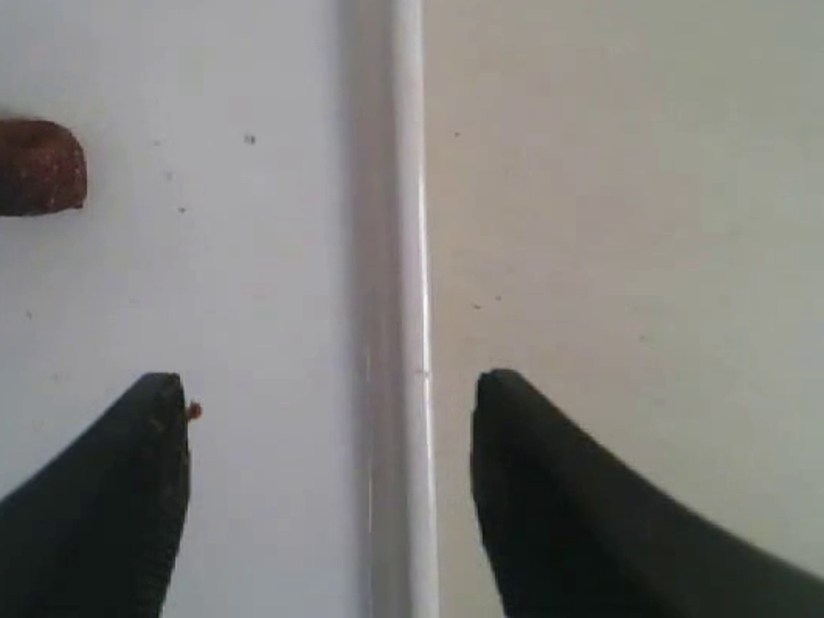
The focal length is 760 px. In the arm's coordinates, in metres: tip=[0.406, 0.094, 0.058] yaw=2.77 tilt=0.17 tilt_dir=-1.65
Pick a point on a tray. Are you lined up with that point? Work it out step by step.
Tray: pixel (219, 24)
Spot straight below the gripper: (340, 288)
Gap right in the image ≈ -0.031 m
Gap up in the image ≈ 0.064 m
Image right, in the arm's axes = (cos(yaw), sin(yaw)) = (cos(2.77), sin(2.77)) = (-0.932, 0.363)
Image up, in the arm's axes = (-sin(yaw), cos(yaw)) = (-0.363, -0.932)
Move = gap right * image right + gap up * image up = -0.031 * (-0.932, 0.363) + 0.064 * (-0.363, -0.932) = (0.006, -0.071) m
New position = tip + move = (0.406, 0.094) + (0.006, -0.071) = (0.412, 0.023) m
Distance to move = sqrt(0.006^2 + (-0.071)^2) = 0.071 m
Lined up (within 0.02 m)? 0.071 >= 0.02, so no
